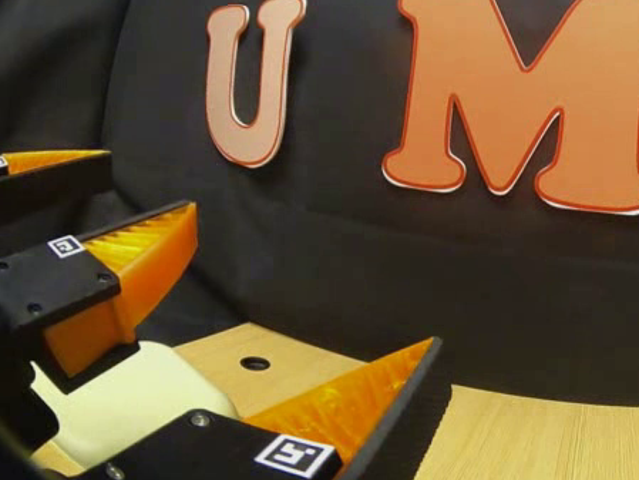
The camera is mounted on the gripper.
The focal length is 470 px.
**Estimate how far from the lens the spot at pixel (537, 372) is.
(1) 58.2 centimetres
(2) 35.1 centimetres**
(1)

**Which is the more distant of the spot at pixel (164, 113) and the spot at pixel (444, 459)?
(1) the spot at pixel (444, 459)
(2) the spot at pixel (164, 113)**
(2)

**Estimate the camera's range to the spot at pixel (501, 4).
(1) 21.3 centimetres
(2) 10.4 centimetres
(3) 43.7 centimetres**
(3)

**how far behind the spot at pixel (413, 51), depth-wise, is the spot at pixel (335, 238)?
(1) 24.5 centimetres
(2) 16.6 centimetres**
(2)

